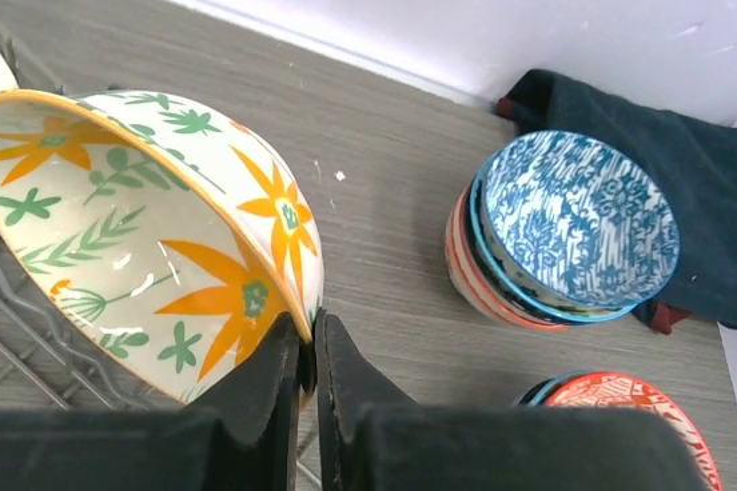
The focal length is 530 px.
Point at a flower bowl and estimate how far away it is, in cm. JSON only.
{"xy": [151, 215], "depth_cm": 19.1}
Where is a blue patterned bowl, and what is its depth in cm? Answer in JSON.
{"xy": [581, 219], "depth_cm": 34.7}
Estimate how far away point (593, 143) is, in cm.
32.7
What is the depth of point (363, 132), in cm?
40.0
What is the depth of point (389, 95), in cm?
42.4
